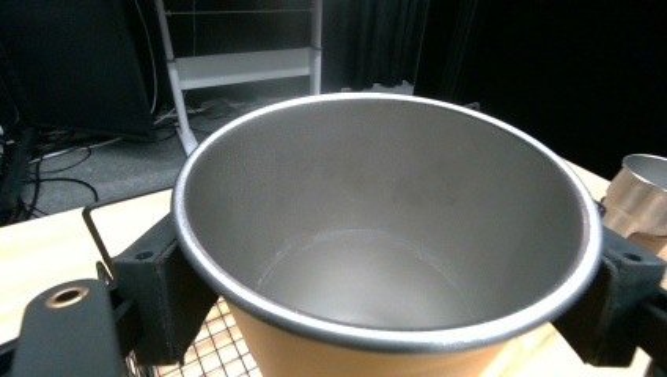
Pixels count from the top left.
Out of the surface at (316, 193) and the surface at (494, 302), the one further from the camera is the surface at (316, 193).
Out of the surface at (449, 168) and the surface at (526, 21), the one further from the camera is the surface at (526, 21).
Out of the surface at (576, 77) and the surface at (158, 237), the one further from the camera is the surface at (576, 77).
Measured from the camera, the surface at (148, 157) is 1577 mm away.
